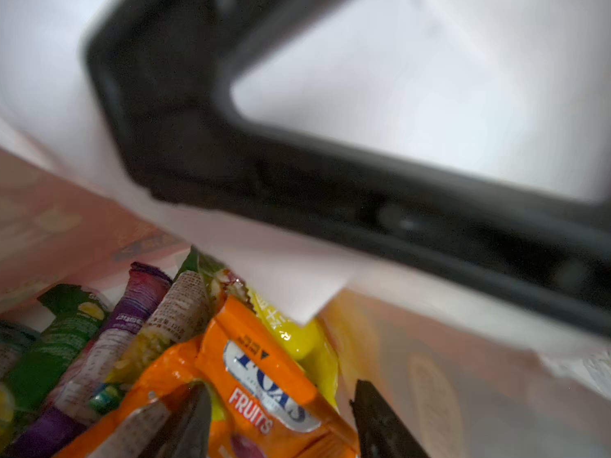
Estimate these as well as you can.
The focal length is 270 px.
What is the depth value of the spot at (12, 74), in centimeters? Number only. 3.5
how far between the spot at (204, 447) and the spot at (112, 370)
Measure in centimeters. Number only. 8.5
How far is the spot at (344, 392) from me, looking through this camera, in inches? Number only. 5.4
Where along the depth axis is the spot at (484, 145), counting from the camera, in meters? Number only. 0.040
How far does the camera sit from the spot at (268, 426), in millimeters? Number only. 104
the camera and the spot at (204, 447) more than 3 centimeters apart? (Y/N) Y
